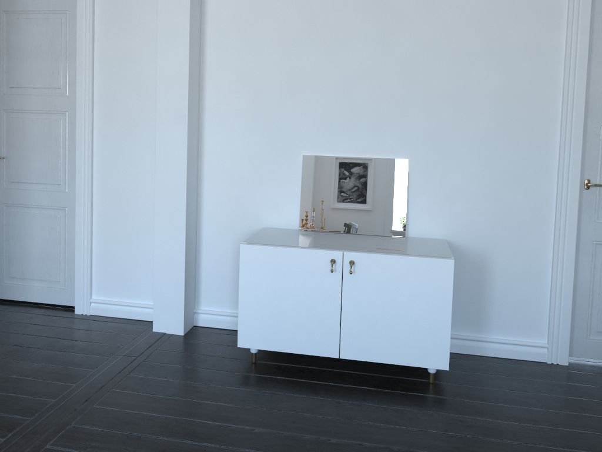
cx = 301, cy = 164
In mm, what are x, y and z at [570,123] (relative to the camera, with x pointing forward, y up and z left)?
(3137, 248, -1633)

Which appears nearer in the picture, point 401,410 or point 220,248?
point 401,410

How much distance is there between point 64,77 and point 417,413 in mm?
3254

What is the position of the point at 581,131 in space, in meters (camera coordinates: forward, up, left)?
(3.13, 0.20, -1.69)

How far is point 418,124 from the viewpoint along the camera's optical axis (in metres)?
3.33

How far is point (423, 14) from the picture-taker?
329 cm

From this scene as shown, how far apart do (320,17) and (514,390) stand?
98.9 inches

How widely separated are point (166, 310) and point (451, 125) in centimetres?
225

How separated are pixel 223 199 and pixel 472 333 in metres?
1.87

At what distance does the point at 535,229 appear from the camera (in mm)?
3233

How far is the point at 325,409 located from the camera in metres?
2.61

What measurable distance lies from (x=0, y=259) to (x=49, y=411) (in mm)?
1922

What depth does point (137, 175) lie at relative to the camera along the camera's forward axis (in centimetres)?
371

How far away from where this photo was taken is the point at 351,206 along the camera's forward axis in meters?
3.40

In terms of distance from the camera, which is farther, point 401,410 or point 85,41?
point 85,41

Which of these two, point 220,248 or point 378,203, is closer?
point 378,203

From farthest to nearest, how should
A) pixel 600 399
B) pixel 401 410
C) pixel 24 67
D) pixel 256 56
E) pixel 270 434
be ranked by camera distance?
pixel 24 67 → pixel 256 56 → pixel 600 399 → pixel 401 410 → pixel 270 434

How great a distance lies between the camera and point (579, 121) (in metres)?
3.13

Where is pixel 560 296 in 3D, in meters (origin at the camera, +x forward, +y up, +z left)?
(3.20, -0.82, -1.60)

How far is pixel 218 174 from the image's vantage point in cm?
359

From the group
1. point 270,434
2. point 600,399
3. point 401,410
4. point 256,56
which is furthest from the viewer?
point 256,56

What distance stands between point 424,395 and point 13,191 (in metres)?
3.26

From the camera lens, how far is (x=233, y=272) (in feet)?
11.9
